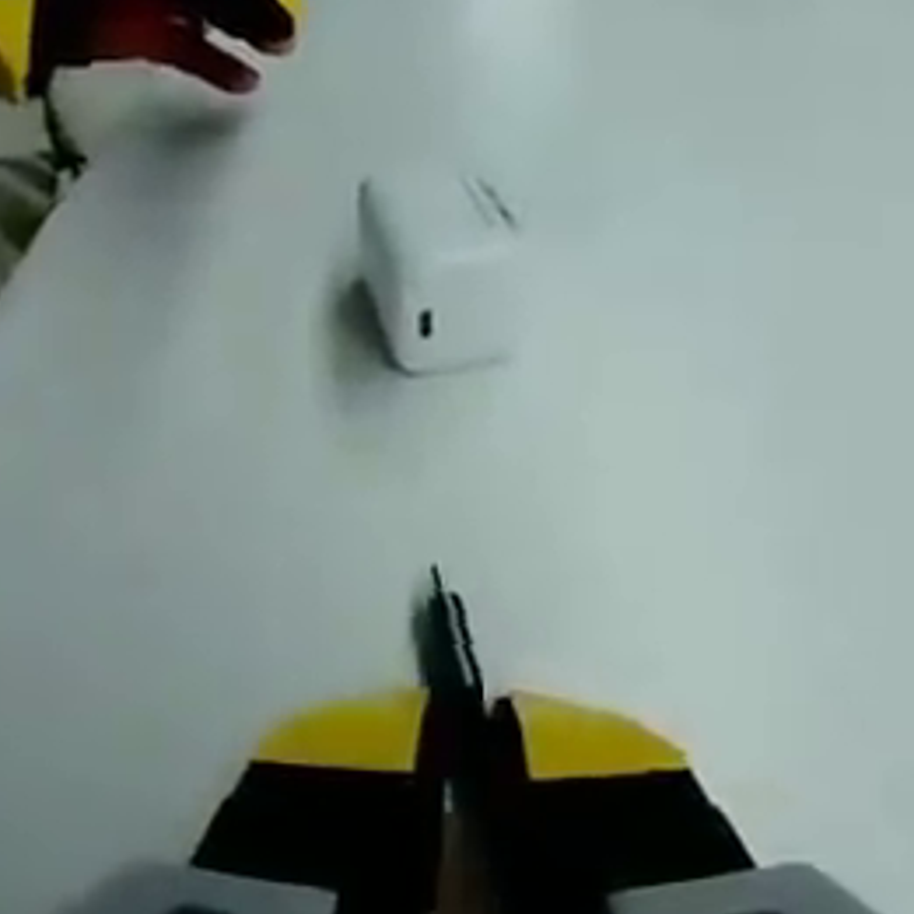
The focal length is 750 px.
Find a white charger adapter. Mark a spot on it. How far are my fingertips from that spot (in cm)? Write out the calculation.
Where the fingertips would meet: at (523, 687), depth ≈ 12.8 cm
White charger adapter: at (439, 232), depth ≈ 17.1 cm
Forward = object depth - fingertip depth = 17.1 - 12.8 = 4.3 cm
Right of the fingertips ≈ -1.6 cm
Down from the fingertips ≈ -9.0 cm
Straight-line distance = sqrt(forward^2 + right^2 + down^2) = sqrt(4.3^2 + (-1.6)^2 + (-9.0)^2) = 10.1 cm
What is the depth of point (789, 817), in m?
0.109
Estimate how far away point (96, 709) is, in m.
0.120
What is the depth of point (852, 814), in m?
0.108
